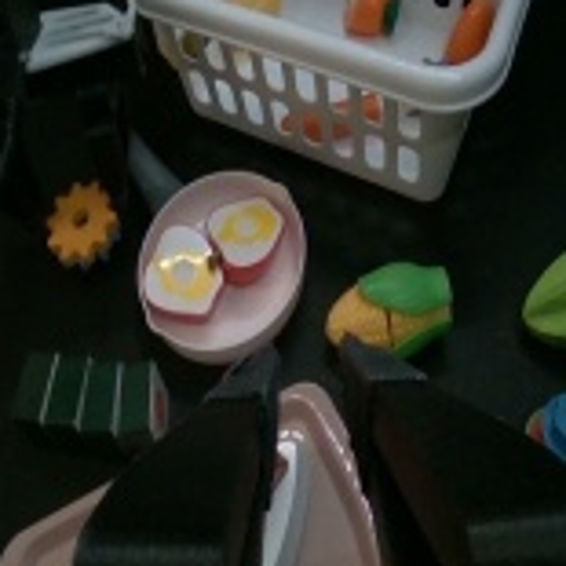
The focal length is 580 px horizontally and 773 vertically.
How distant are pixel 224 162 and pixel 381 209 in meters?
0.14

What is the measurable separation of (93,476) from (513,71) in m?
0.43

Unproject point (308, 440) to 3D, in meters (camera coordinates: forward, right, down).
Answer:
(0.365, 0.016, 0.075)

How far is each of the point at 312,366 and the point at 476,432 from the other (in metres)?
0.30

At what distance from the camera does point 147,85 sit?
21.81 inches

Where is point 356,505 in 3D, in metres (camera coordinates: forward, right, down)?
(0.338, 0.043, 0.099)

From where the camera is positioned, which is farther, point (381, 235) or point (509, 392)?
point (381, 235)

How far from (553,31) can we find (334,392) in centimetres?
34.8

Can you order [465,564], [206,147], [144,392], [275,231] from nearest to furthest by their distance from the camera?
[465,564] → [144,392] → [275,231] → [206,147]

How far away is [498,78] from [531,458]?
311mm

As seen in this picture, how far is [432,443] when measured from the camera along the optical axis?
0.09 metres

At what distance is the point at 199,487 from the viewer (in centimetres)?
8.3

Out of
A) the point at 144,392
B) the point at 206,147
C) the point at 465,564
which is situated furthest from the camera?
the point at 206,147

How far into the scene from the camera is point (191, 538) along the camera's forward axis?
7.3 centimetres

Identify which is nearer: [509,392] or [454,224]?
[509,392]

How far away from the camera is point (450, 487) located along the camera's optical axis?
0.08 metres

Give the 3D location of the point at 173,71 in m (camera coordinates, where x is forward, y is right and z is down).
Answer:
(0.559, -0.106, -0.154)

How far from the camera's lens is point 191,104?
1.676 feet

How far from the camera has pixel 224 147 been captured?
503 mm

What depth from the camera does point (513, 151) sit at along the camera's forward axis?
0.46 metres

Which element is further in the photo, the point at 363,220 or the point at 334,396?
the point at 363,220

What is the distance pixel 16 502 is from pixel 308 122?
11.42 inches

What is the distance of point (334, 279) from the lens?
42.5 cm
